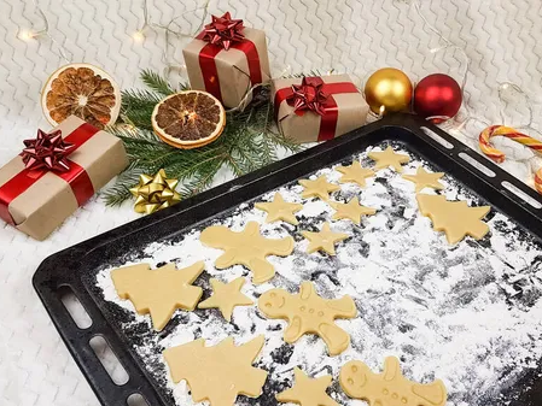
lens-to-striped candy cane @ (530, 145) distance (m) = 1.068
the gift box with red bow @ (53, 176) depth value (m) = 0.939
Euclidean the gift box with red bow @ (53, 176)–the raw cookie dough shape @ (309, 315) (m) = 0.303
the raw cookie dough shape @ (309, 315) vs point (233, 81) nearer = raw cookie dough shape @ (309, 315)
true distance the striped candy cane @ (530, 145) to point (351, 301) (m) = 0.330
